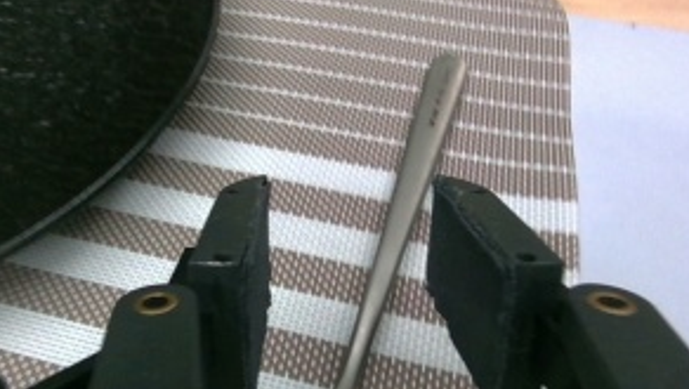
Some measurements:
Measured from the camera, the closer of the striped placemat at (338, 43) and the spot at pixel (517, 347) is the spot at pixel (517, 347).
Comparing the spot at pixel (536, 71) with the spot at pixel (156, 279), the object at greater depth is the spot at pixel (536, 71).
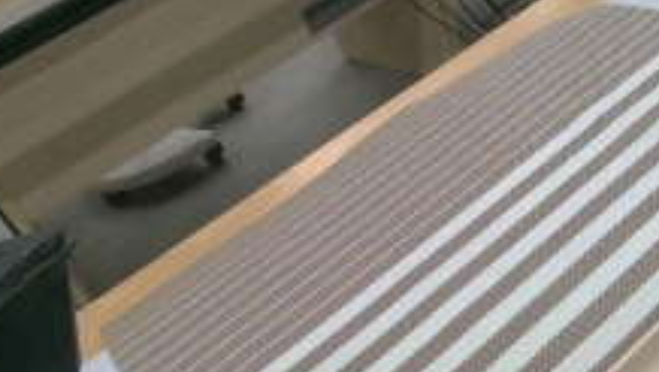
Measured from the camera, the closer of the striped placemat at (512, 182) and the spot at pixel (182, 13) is the striped placemat at (512, 182).
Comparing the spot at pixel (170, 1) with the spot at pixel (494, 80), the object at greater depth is the spot at pixel (170, 1).
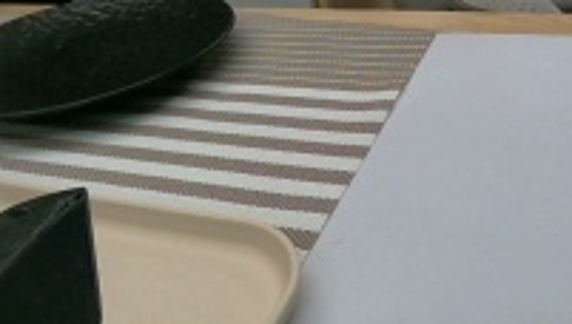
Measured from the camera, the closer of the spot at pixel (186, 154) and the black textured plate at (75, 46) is the spot at pixel (186, 154).
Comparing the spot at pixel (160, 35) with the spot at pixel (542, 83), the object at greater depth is the spot at pixel (160, 35).
